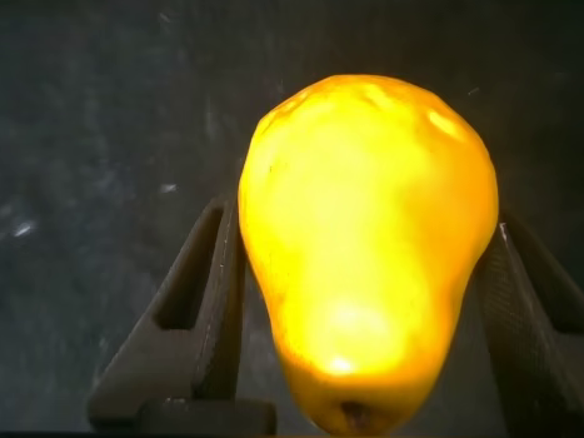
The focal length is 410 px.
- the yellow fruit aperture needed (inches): 2.1
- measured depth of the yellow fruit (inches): 3.1
